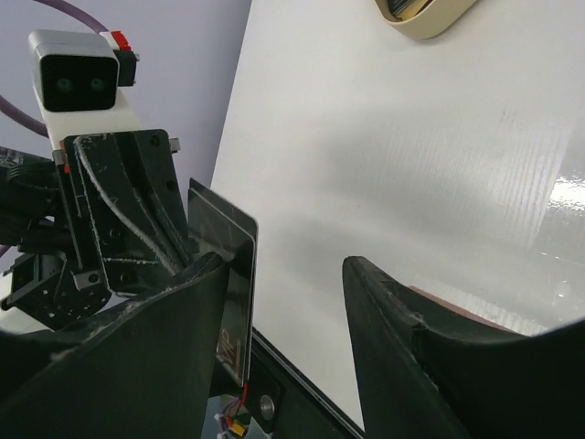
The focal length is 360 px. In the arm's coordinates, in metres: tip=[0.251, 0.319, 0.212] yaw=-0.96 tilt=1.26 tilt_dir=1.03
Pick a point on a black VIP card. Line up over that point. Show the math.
Black VIP card: at (220, 228)
Going straight down, the gripper lands at: (284, 261)
Error right in the picture: about -0.020 m
Error up in the picture: about 0.014 m
Picture right, in the arm's axes = (cos(yaw), sin(yaw)) = (cos(-0.96), sin(-0.96)) = (0.574, -0.819)
Picture up, in the arm's axes = (-sin(yaw), cos(yaw)) = (0.819, 0.574)
Move = error right * picture right + error up * picture up = -0.020 * (0.574, -0.819) + 0.014 * (0.819, 0.574) = (0.000, 0.024) m
Goal = tip + move = (0.251, 0.319) + (0.000, 0.024) = (0.251, 0.343) m
Distance to move = sqrt(0.000^2 + 0.024^2) = 0.024 m
Lined up already (within 0.02 m)? 0.024 >= 0.02, so no
